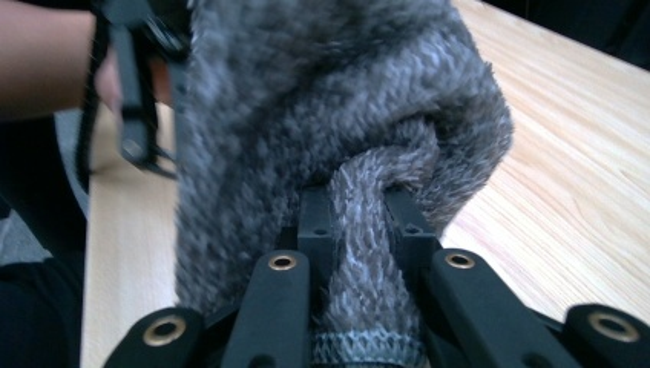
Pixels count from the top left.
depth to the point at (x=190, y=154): 8.2 centimeters
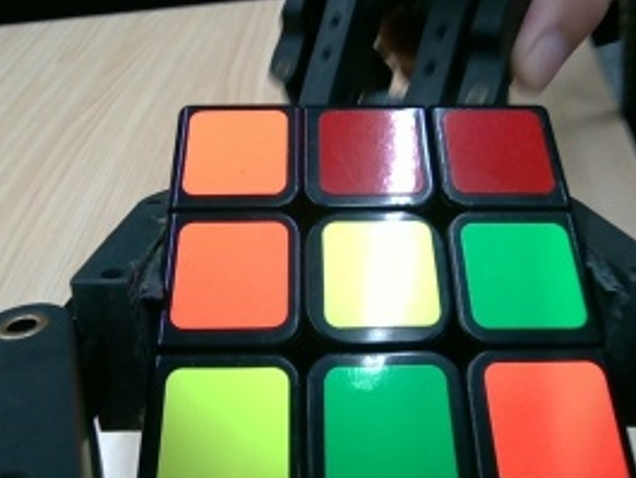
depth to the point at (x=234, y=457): 6.8 centimeters
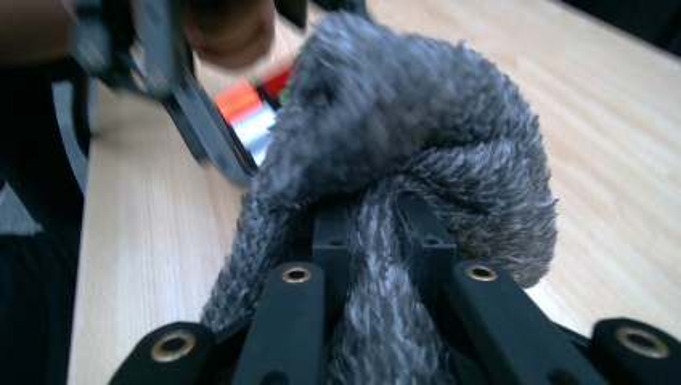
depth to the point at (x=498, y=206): 9.3 centimeters
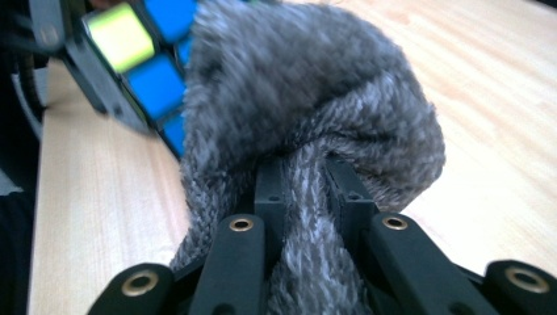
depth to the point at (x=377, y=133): 8.6 centimeters
